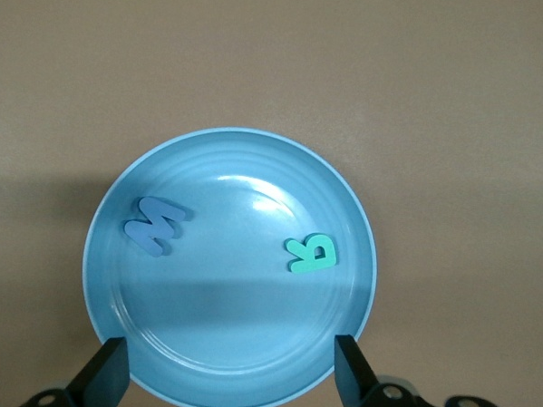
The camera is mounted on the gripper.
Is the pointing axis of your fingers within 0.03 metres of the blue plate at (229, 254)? Yes
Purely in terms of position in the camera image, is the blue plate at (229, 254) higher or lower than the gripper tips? The blue plate at (229, 254) is higher in the camera image.
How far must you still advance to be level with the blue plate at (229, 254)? About 9.4 centimetres, forward only.
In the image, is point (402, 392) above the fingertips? No.
